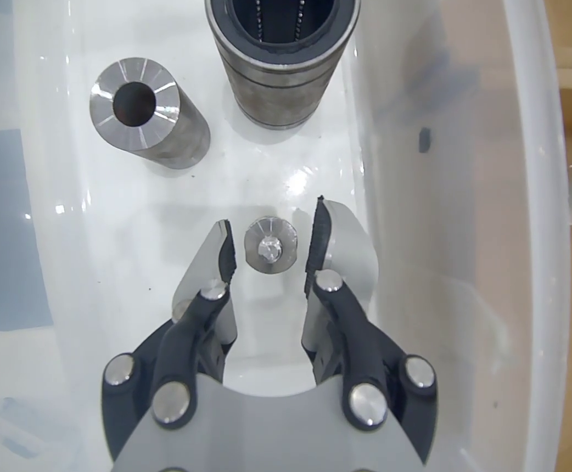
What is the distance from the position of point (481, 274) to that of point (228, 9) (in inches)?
4.71

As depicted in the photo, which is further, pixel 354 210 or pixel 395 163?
pixel 354 210

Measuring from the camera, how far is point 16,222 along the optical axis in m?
0.15

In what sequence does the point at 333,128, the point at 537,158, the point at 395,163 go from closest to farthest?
the point at 537,158 < the point at 395,163 < the point at 333,128

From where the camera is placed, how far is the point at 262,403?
0.06 m

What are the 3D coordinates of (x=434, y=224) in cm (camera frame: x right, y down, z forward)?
(6.0, -0.5, 10.5)

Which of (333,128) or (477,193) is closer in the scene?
(477,193)

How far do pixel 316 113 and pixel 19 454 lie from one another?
12.20 inches

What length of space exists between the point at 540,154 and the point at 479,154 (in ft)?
0.06

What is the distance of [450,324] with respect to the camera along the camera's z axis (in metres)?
0.10

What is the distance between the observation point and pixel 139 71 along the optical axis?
0.10 m

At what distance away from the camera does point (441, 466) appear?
10.3 centimetres

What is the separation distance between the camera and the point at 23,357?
0.16 meters

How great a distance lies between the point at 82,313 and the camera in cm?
15.9

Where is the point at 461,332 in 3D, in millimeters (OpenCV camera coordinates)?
(66, 36, 98)

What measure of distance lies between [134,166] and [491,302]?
180 mm

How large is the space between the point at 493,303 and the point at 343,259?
0.05m

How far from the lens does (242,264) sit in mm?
159

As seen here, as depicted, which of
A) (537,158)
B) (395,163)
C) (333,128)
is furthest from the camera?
(333,128)

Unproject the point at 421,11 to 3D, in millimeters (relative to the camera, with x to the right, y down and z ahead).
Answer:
(51, -84, 89)

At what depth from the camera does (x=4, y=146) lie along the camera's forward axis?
0.14m

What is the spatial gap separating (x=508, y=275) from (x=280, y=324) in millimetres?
122

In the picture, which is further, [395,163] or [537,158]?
[395,163]
